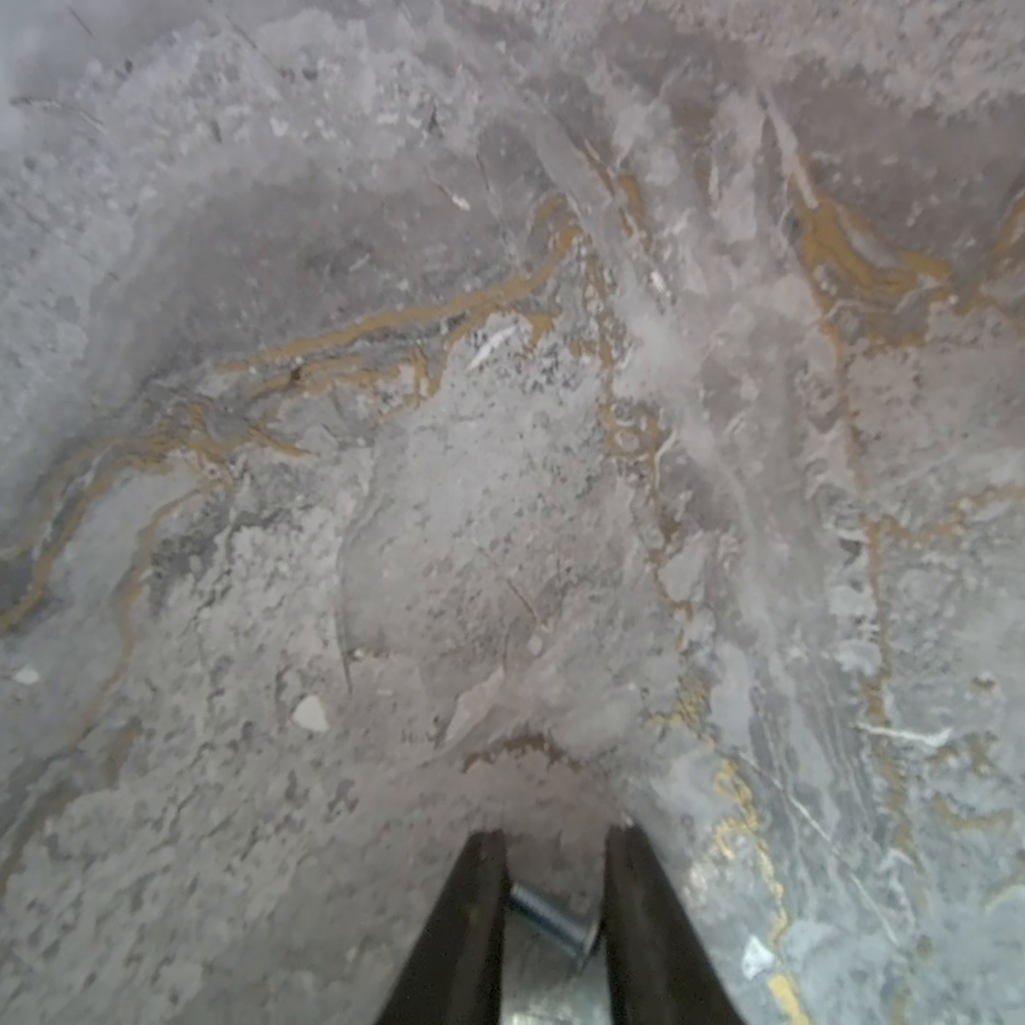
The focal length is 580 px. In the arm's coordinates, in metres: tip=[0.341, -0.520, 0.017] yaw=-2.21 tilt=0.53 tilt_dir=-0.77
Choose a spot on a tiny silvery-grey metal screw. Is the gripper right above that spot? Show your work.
Tiny silvery-grey metal screw: at (572, 934)
Going straight down, the gripper lands at: (556, 849)
Error right in the picture ~ 0.003 m
Error up in the picture ~ -0.012 m
Picture right, in the arm's axes = (cos(yaw), sin(yaw)) = (cos(-2.21), sin(-2.21)) = (-0.597, -0.803)
Picture up, in the arm's axes = (-sin(yaw), cos(yaw)) = (0.803, -0.597)
Move = error right * picture right + error up * picture up = 0.003 * (-0.597, -0.803) + (-0.012) * (0.803, -0.597) = (-0.011, 0.005) m
New position = tip + move = (0.341, -0.520) + (-0.011, 0.005) = (0.330, -0.515) m
Distance to move = sqrt((-0.011)**2 + 0.005**2) = 0.012 m
Lined up (within 0.02 m)? 0.012 < 0.02, so yes
